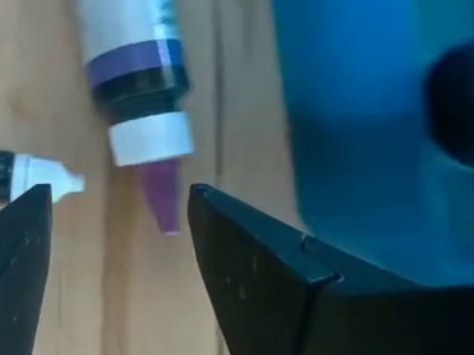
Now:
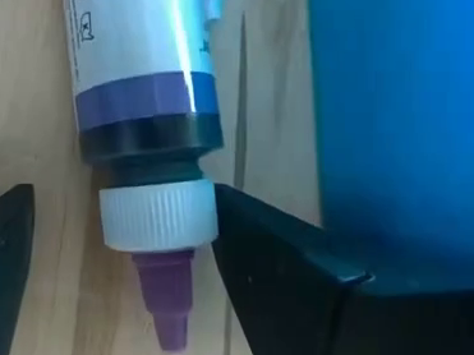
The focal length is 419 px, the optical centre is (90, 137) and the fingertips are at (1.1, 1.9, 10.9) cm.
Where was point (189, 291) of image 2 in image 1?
[177, 185]
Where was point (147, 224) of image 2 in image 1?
[142, 145]
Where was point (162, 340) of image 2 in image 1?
[161, 224]
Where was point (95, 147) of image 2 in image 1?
[101, 97]
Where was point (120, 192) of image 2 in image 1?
[122, 126]
